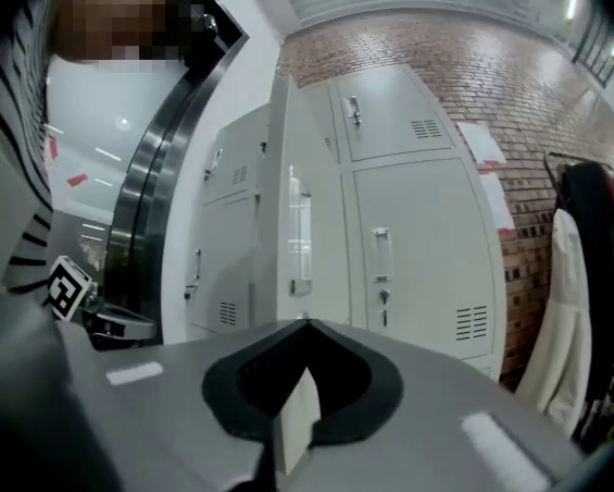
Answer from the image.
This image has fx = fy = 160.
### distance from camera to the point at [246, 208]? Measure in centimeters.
47.4 cm

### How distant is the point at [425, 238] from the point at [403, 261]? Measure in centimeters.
6.3 cm

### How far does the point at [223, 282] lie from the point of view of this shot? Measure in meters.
0.461 m

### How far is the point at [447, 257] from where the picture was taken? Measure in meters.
0.252 m

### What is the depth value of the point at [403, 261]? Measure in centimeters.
28.5 cm

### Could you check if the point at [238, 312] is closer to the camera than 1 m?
yes

